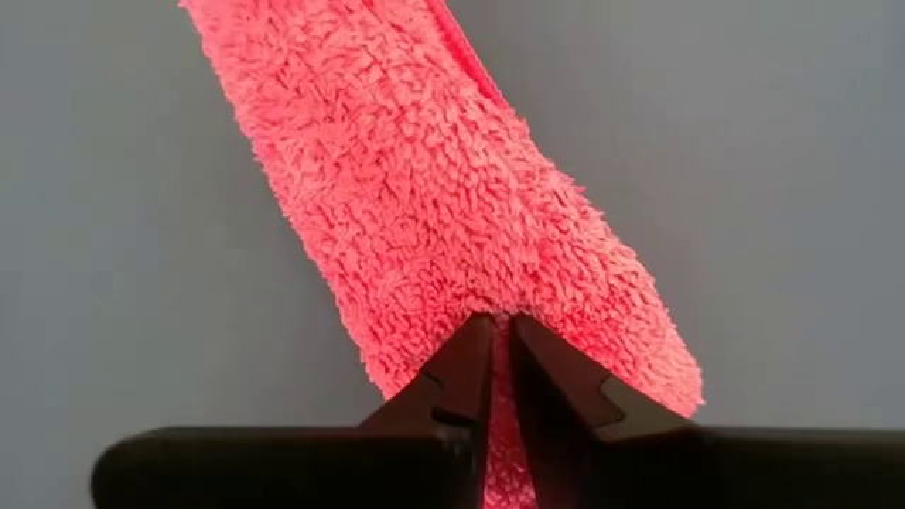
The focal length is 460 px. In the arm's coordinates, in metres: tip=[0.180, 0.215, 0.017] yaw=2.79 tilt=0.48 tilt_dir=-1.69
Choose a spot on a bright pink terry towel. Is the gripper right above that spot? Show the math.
Bright pink terry towel: at (444, 224)
Spot straight below the gripper: (499, 333)
Gap right in the picture ≈ -0.014 m
Gap up in the picture ≈ 0.027 m
Picture right, in the arm's axes = (cos(yaw), sin(yaw)) = (cos(2.79), sin(2.79)) = (-0.939, 0.344)
Picture up, in the arm's axes = (-sin(yaw), cos(yaw)) = (-0.344, -0.939)
Move = gap right × picture right + gap up × picture up = -0.014 × (-0.939, 0.344) + 0.027 × (-0.344, -0.939) = (0.004, -0.030) m
Goal = tip + move = (0.180, 0.215) + (0.004, -0.030) = (0.184, 0.185) m
Distance to move = √(0.004² + (-0.030)²) = 0.030 m
Lined up (within 0.02 m)? 0.030 ≥ 0.02, so no
